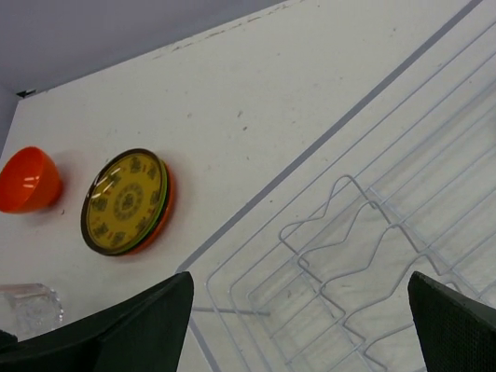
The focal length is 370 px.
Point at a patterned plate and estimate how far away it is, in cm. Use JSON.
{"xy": [126, 200], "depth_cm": 50.0}
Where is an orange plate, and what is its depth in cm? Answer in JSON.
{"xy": [170, 207], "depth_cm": 48.0}
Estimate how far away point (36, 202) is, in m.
0.56
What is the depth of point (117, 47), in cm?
65.6
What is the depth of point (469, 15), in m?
0.41
